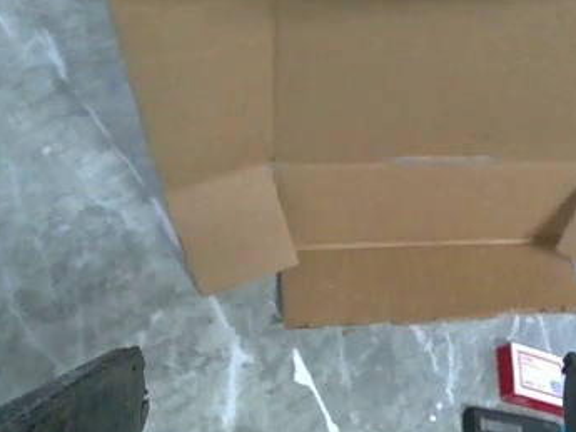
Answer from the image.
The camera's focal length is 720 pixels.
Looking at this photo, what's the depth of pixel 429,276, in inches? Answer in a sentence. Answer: Pixel 429,276 appears at a camera distance of 16.3 in.
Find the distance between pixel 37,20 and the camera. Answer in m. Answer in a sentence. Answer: Along the camera's viewing axis, pixel 37,20 is 0.424 m out.
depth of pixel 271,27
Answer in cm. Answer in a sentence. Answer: The camera sees pixel 271,27 at a depth of 28.4 cm.
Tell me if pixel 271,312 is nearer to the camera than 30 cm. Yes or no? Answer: no
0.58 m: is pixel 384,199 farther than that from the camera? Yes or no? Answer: no
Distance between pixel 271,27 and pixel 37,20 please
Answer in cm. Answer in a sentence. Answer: The 3D distance between pixel 271,27 and pixel 37,20 comes to 19.4 cm.
